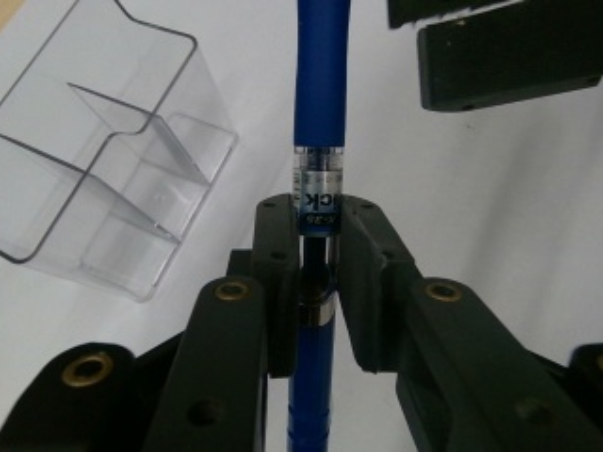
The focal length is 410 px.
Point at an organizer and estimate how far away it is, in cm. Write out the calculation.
Position in the image: (104, 112)
Endpoints: (6, 96), (200, 204)
Apparent size = sqrt((200 - 6)^2 + (204 - 96)^2) = 222 px
Physical size: about 11.4 cm
Depth = focal length * physical size / apparent size = 410 * 11.4 / 222 = 21.1 cm
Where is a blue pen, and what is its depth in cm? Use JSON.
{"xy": [319, 108], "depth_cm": 9.9}
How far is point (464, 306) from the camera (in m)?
0.07
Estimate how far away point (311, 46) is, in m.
0.10
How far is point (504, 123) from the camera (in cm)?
25.4
